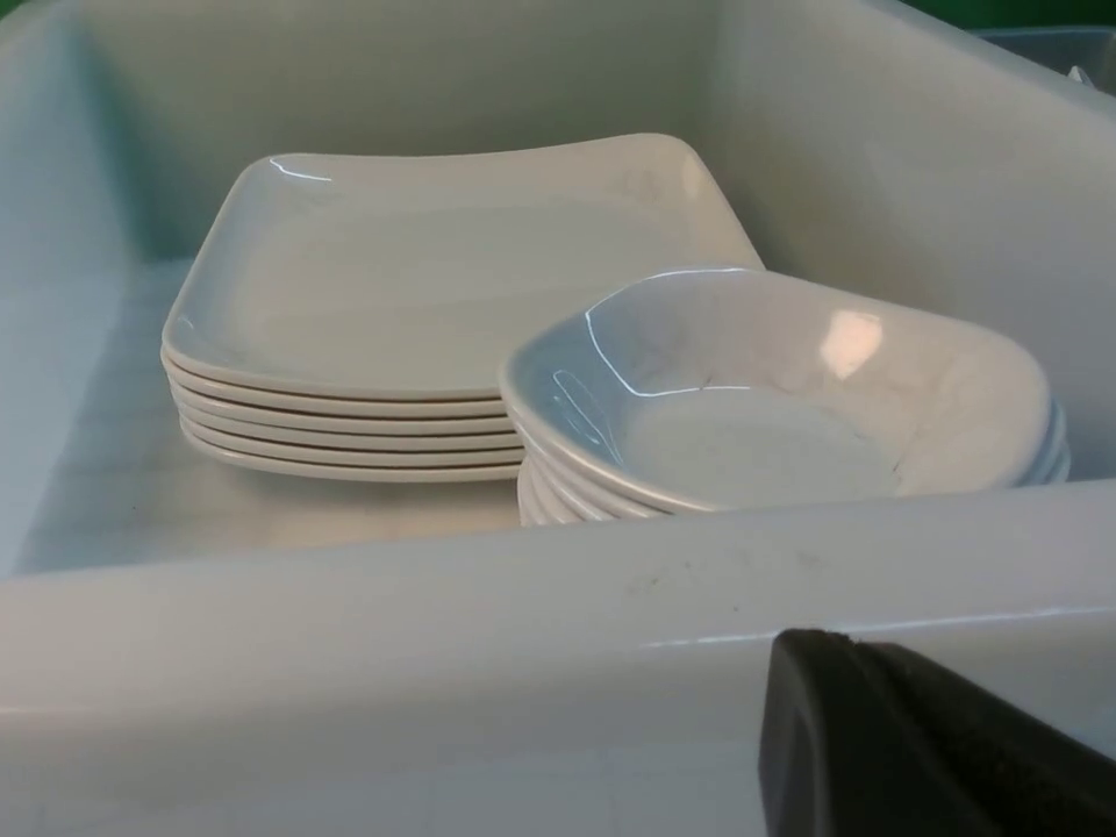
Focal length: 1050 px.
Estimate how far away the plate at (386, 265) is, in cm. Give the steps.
Actual span ≈ 23.6 cm
Edges: (182, 288), (756, 255)
Apparent span = √((756 - 182)² + (288 - 255)²) = 575 px
Depth = focal length · actual span / apparent span = 1050 · 23.6 / 575 = 43.1 cm
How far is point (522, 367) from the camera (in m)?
0.263
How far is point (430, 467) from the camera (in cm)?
36.7
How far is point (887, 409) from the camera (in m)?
0.289
